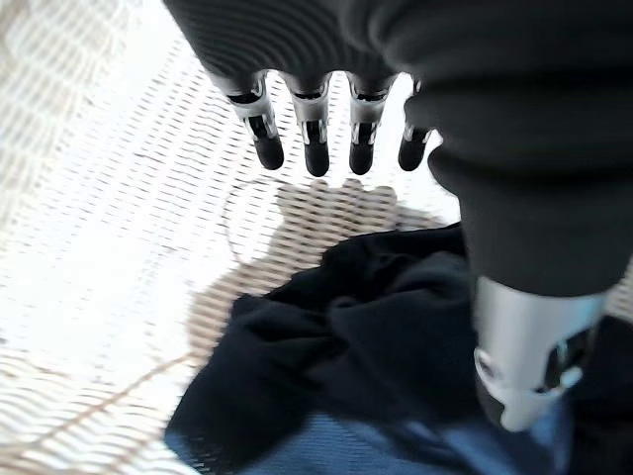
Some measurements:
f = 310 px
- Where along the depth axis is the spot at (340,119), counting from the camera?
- Around 0.241 m.
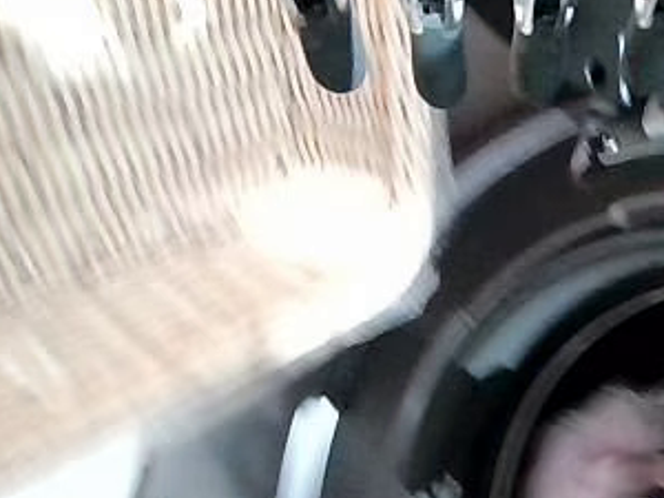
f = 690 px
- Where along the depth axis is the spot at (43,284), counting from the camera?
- Around 0.278 m.
